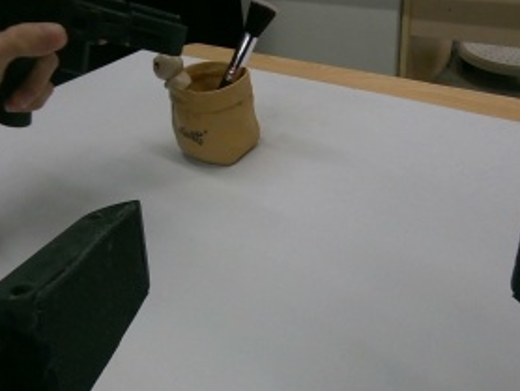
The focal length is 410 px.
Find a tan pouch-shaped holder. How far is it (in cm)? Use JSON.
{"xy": [216, 120], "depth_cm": 36.2}
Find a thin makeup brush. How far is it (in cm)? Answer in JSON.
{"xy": [262, 12], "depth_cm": 35.7}
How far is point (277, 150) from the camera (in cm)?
40.2
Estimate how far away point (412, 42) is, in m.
1.527
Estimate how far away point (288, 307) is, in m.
0.256
